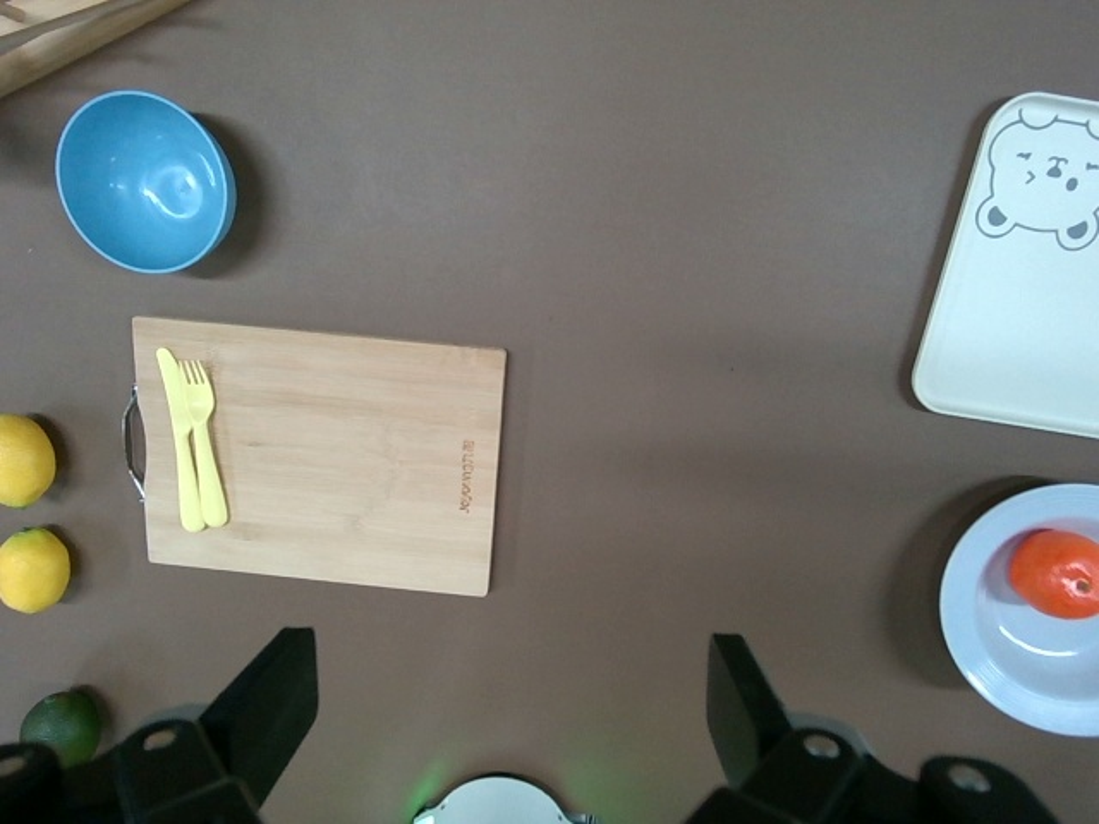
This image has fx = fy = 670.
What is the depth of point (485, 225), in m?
0.569
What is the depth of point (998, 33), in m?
0.527
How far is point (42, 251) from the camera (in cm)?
58.0
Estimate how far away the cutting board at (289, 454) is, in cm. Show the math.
Physical size: about 32.6 cm
Edges: (144, 441), (496, 473)
Apparent size = sqrt((496 - 144)^2 + (473 - 441)^2) = 353 px
Distance from the camera = focal length * physical size / apparent size = 670 * 32.6 / 353 = 61.9 cm
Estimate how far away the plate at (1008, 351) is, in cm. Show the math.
Physical size: about 26.9 cm
Edges: (1005, 105), (1005, 423)
Apparent size = 423 - 105 = 318 px
Distance from the camera = focal length * physical size / apparent size = 670 * 26.9 / 318 = 56.7 cm
